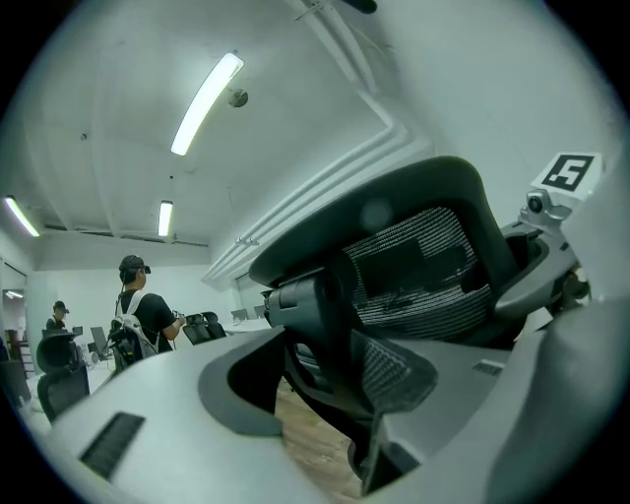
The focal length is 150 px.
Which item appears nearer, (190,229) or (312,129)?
(312,129)

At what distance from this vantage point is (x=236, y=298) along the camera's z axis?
341.4cm

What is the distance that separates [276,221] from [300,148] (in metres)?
1.21

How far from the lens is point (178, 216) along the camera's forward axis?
2.58m

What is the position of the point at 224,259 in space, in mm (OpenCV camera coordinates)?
(-1769, 129, 2647)

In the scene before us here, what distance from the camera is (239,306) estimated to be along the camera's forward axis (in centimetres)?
337.7

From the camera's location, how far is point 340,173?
1327mm

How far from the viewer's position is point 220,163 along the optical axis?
1904mm

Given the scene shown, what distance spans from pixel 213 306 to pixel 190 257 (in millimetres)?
1517

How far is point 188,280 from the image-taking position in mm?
3189

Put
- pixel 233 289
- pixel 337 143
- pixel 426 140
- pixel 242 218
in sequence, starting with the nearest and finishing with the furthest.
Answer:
1. pixel 426 140
2. pixel 337 143
3. pixel 242 218
4. pixel 233 289

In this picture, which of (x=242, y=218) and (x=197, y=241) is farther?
(x=197, y=241)

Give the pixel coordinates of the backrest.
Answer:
[422,272]

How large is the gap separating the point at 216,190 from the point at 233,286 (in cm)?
235.0

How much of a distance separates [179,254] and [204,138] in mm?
3242

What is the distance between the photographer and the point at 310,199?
61.69 inches

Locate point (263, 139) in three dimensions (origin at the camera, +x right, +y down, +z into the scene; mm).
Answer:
(-742, -1622, 1753)

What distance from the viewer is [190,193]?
219.4 centimetres
